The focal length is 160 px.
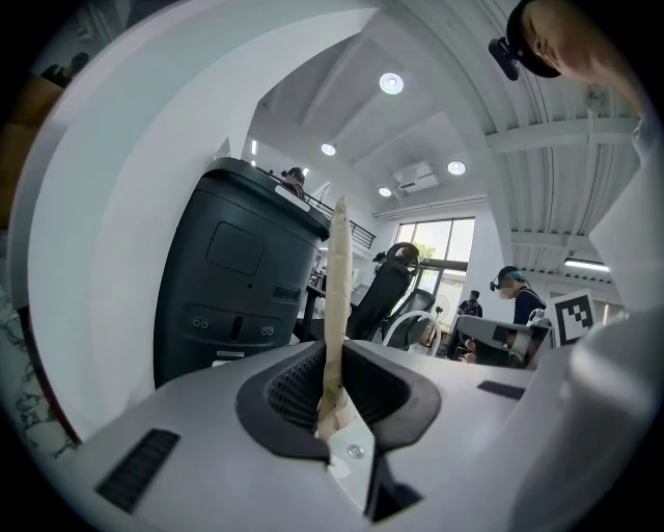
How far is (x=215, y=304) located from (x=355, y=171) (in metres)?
6.555

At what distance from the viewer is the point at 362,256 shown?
20.720ft

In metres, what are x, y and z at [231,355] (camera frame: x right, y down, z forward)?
(-0.343, 0.308, 0.448)

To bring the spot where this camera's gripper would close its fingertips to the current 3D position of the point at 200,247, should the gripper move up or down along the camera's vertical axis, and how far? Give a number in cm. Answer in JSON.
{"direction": "up", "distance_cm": 10.6}

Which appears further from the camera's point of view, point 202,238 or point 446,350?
point 446,350

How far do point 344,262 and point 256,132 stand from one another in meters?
6.551

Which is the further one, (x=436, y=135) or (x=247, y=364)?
(x=436, y=135)

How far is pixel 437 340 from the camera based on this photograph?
45.7 centimetres

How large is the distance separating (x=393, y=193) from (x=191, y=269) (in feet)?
21.119

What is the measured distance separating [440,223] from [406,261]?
5325 mm

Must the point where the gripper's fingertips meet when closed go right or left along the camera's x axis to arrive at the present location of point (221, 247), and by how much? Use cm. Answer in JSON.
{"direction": "left", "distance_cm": 31.8}

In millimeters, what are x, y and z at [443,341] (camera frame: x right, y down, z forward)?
(2611, 1736, 3012)

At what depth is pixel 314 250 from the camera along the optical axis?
64.3 cm

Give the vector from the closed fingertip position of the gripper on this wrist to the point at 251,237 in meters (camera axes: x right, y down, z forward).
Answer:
(-0.247, -0.142, 0.329)

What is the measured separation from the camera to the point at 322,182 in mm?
5492

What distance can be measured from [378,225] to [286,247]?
267.81 inches

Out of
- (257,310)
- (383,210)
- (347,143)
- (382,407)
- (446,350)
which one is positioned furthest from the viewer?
(383,210)

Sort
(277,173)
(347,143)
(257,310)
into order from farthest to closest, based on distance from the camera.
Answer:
(277,173), (347,143), (257,310)

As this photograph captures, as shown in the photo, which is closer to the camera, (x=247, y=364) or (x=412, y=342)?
(x=247, y=364)

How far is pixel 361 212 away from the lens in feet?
20.568

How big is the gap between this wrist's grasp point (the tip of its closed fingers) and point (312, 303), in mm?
767

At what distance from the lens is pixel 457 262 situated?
392.6cm

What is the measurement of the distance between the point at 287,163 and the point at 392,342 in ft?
20.042

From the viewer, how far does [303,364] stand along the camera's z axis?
7.7 centimetres

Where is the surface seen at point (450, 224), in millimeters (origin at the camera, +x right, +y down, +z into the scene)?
(3940, -1386, 4381)

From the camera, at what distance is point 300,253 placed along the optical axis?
57.1 centimetres

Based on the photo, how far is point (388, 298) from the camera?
0.806 meters
